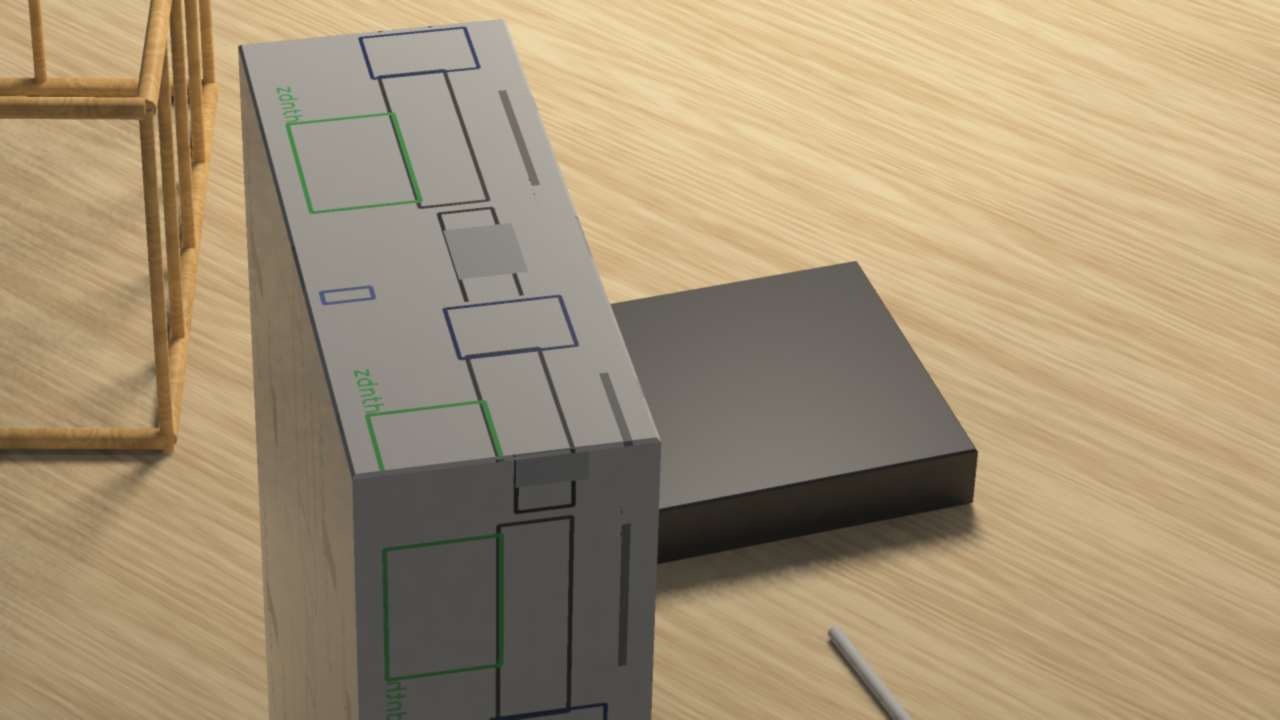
Tell which is farther away: pixel (879, 439) or pixel (550, 424). Return JSON. -> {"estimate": "pixel (879, 439)"}
Could you estimate how far pixel (730, 292) is from the camera (cm)? Return JSON. -> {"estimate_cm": 114.3}
What is the distance between the camera and pixel (478, 99) (cm)? Return JSON. -> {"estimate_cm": 85.4}
Give an estimate of the distance between pixel (613, 296) and pixel (730, 292). Measure in cm. Return JSON. -> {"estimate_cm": 4.8}
